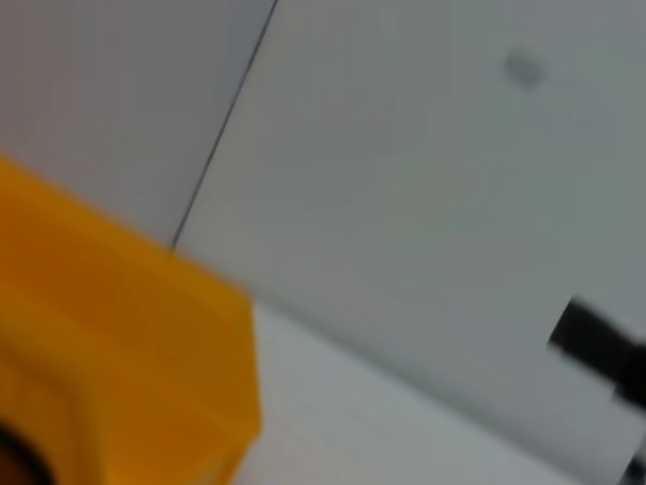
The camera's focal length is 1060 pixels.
1. At what distance from the camera does the surface at (201,457) appear? Give it in inches. A rough figure will do.
~19 inches
2. Quick one: depth of the surface at (163,391)? Give it in inches. A rough figure will do.
~21 inches
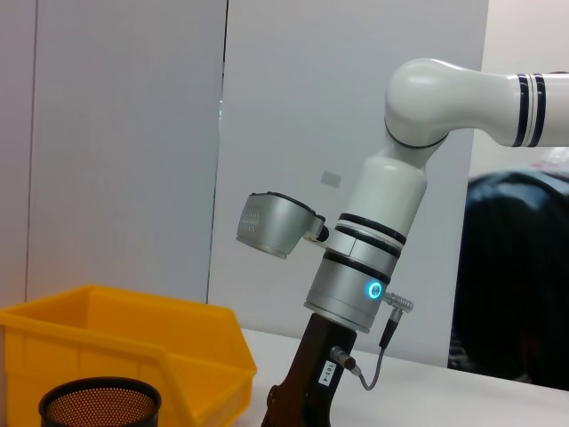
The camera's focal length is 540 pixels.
3. At what distance from the camera does the surface at (508,412) appear? Give it in inches. A rough figure will do.
~26 inches
4. Quick one: depth of the surface at (248,47)? Give it in inches. A rough figure will do.
~35 inches
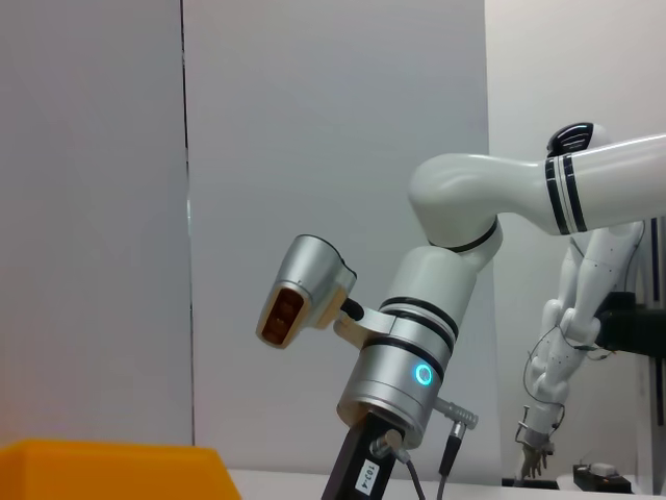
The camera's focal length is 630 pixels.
5. At what distance from the camera does the surface at (602,55) appear? Give it in inches. A rough figure will do.
~100 inches
6. Quick one: depth of the surface at (103,278)? Give it in inches. A rough figure will do.
~28 inches
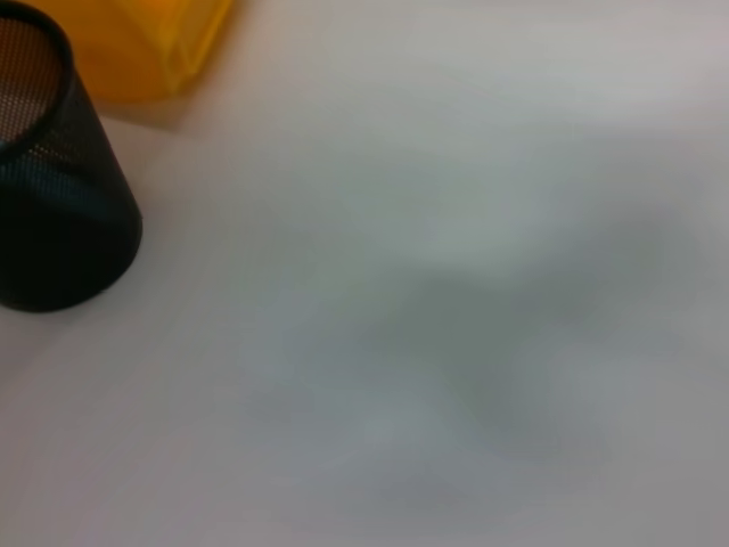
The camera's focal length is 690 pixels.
7. At what distance from the camera does the surface at (387,410) appear? Give it in inches. A rough figure will do.
~12 inches
8. Quick one: depth of the surface at (440,429)? Give it in inches. A rough figure will do.
~11 inches
